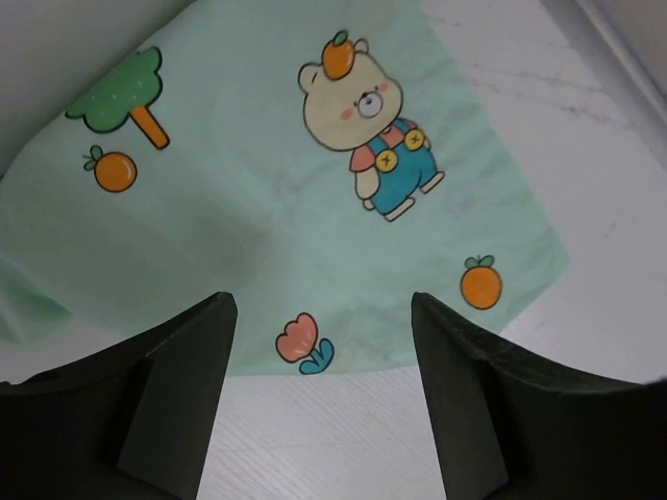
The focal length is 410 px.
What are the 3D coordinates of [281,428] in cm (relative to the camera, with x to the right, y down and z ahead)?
(-3.8, 12.0, 28.2)

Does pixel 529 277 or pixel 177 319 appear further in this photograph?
pixel 529 277

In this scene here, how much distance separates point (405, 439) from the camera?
29.9 cm

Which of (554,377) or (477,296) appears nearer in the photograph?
(554,377)

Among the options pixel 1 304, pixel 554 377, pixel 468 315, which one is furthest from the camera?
pixel 468 315

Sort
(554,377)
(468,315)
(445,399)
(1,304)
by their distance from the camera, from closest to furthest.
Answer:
(554,377)
(445,399)
(1,304)
(468,315)

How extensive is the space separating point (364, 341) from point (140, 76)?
0.211 m

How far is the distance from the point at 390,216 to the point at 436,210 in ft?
0.110

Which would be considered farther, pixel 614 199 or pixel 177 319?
pixel 614 199

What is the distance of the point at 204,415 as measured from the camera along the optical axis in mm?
119

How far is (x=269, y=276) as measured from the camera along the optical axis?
26.0 centimetres

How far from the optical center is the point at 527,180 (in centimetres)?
29.4

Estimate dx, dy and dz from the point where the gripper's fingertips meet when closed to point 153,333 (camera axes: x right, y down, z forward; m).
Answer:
(-0.040, 0.003, -0.048)

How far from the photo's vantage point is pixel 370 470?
11.72 inches

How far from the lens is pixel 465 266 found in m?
0.292

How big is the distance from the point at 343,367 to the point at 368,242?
0.087m

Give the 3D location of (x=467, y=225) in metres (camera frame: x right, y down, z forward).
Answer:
(0.093, -0.022, 0.289)

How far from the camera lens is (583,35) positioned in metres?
0.289

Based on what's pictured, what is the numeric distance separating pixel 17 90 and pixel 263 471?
0.863ft

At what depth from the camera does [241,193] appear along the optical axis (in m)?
0.253

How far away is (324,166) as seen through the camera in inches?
10.40

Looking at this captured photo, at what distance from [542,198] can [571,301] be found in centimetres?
8.4

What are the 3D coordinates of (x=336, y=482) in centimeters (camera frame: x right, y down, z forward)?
(0.0, 16.5, 29.4)

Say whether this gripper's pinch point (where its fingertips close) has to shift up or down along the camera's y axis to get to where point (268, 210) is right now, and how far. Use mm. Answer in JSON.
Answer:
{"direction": "up", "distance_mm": 45}

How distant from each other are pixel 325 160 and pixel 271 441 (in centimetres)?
19.5

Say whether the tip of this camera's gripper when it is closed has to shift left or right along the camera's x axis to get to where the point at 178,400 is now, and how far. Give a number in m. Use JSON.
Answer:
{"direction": "left", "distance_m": 0.033}

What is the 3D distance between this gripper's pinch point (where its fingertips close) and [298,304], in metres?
0.118
